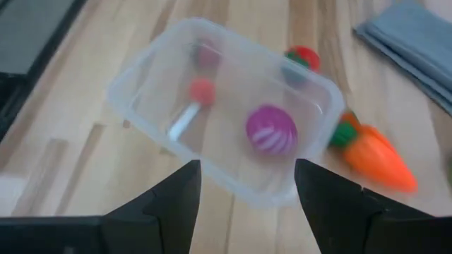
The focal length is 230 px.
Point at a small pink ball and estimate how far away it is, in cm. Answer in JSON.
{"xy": [272, 133], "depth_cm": 21.2}
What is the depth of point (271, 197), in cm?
15.3
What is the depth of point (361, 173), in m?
0.243
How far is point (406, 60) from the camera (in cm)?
29.6
